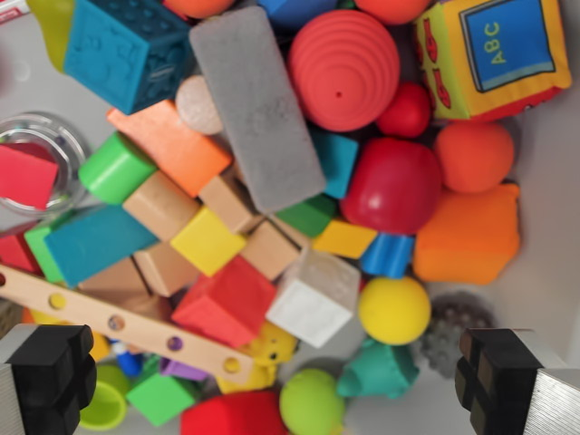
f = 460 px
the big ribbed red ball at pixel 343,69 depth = 0.293 m
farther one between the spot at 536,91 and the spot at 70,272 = the spot at 70,272
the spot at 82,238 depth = 0.359 m
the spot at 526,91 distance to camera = 0.301 m
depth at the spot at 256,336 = 0.368 m
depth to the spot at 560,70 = 0.299 m
